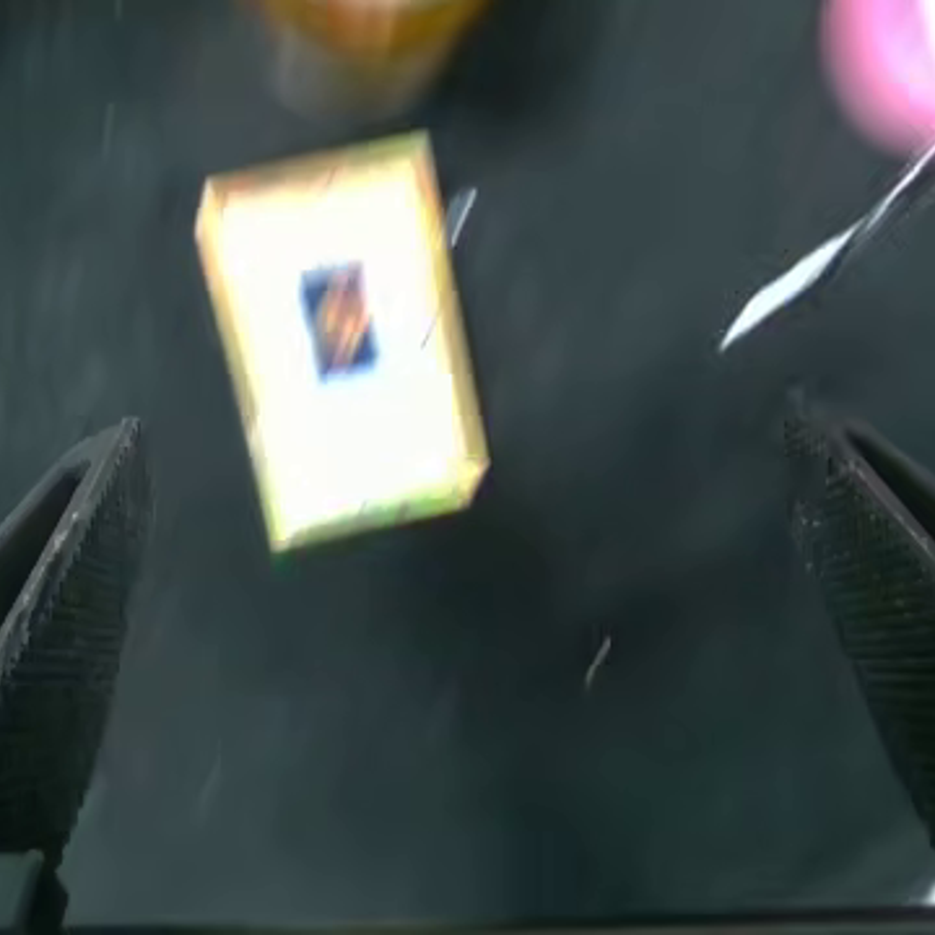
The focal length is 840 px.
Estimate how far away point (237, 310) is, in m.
0.243
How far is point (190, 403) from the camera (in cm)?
25.3
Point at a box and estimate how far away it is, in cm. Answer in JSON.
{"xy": [320, 224], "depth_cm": 23.0}
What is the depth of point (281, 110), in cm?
23.8
